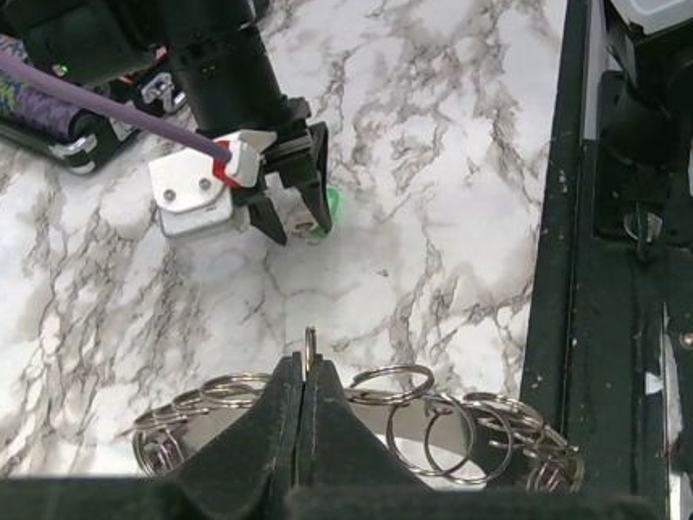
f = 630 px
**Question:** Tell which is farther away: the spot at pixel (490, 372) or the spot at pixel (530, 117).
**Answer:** spot at pixel (530, 117)

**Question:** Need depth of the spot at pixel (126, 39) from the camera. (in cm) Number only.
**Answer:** 36

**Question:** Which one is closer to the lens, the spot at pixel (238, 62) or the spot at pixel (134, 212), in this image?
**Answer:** spot at pixel (238, 62)

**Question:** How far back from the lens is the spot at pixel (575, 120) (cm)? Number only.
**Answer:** 57

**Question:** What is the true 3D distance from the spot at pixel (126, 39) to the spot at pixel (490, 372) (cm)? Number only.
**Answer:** 30

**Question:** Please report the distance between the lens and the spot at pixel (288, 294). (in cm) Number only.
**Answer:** 46

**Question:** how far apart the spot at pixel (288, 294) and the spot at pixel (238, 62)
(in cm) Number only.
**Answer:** 17

